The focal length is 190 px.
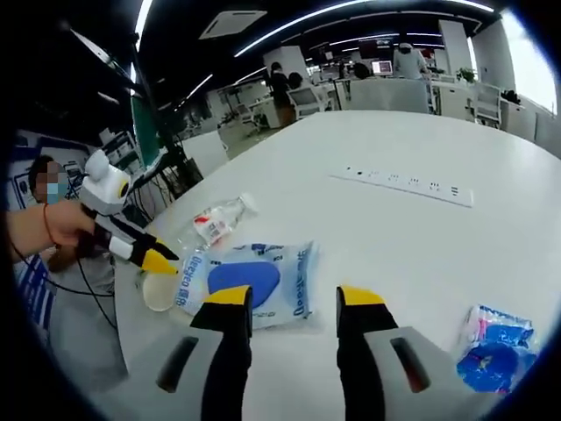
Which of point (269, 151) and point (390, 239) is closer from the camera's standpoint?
point (390, 239)

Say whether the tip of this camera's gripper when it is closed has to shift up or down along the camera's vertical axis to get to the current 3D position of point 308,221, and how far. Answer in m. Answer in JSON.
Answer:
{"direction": "up", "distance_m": 0.028}

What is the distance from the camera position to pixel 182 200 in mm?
533

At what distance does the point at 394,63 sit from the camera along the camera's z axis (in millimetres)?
1596

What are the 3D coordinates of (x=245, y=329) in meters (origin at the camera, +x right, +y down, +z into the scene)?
(-0.019, 0.054, 0.065)

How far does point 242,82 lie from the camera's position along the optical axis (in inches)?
168.13

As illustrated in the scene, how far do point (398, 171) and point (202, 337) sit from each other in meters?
0.388

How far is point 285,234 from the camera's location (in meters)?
0.284

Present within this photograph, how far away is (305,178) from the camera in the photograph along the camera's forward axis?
40.2 cm

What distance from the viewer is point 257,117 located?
421.4 centimetres

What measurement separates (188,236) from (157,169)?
381 millimetres

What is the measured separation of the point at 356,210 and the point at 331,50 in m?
3.408

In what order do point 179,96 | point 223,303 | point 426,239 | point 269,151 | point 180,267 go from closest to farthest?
point 223,303 → point 426,239 → point 180,267 → point 269,151 → point 179,96

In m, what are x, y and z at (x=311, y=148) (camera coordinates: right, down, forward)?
(0.063, -0.167, 0.532)

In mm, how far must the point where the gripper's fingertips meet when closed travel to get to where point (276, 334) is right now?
96

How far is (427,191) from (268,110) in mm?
4260

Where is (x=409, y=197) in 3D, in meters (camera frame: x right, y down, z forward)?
(0.196, -0.011, 0.259)

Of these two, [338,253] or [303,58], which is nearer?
[338,253]

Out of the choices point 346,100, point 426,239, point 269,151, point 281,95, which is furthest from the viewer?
point 346,100

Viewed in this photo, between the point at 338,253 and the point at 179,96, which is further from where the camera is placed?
the point at 179,96

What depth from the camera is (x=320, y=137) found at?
1.956 feet

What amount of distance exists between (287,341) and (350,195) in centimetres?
24.9

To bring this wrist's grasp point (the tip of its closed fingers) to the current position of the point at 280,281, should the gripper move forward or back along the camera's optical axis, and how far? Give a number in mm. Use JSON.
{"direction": "forward", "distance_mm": 81}

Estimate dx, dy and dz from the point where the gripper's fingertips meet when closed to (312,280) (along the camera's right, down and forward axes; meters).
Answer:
(0.015, 0.034, 0.077)

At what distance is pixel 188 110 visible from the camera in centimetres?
399.7

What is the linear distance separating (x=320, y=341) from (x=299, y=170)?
14.44 inches

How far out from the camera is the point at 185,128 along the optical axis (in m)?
4.081
